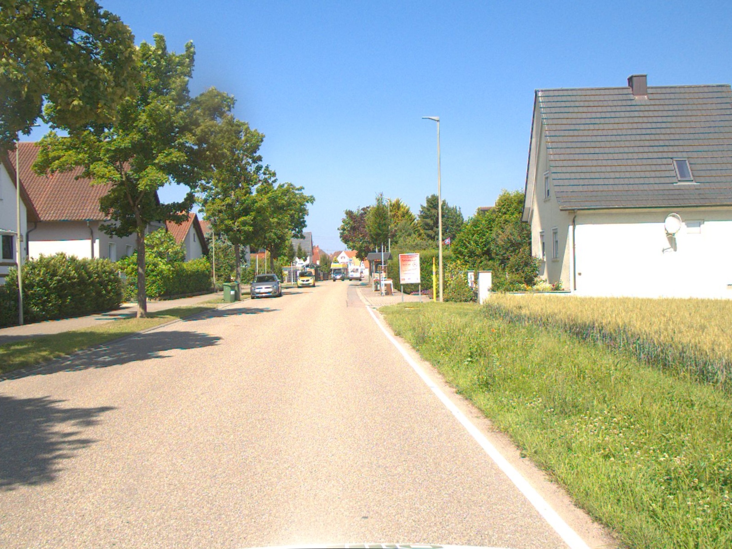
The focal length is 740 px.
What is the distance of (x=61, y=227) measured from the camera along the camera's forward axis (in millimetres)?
42348

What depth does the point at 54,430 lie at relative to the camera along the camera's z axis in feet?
24.1

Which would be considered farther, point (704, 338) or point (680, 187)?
point (680, 187)

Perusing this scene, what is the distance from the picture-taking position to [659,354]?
10991mm

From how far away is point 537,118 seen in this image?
123 ft

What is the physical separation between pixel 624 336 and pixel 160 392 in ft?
24.5

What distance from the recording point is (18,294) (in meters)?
24.0

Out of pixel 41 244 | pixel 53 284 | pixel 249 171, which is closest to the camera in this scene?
pixel 53 284

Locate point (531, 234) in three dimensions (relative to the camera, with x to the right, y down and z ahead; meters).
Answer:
(9.01, -2.05, 40.44)

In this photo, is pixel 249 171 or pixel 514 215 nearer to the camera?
pixel 514 215

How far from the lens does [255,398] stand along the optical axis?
8.92 m

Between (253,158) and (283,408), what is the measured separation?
42.1m

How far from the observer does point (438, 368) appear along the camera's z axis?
11731 millimetres

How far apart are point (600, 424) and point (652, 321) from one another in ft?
19.5

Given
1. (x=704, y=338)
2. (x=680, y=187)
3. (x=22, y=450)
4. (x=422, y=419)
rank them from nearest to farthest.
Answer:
(x=22, y=450) → (x=422, y=419) → (x=704, y=338) → (x=680, y=187)

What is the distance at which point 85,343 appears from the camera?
17.1m

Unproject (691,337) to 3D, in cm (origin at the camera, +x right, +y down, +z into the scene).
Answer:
(459, 85, 1055)

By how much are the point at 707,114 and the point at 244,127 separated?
2813 centimetres

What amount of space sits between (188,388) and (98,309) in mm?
23736

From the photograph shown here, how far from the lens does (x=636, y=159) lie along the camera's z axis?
3454 centimetres

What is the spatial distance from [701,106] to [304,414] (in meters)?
34.1

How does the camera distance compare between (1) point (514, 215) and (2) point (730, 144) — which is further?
(1) point (514, 215)

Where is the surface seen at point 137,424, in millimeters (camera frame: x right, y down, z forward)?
(-2315, 1454, 7442)
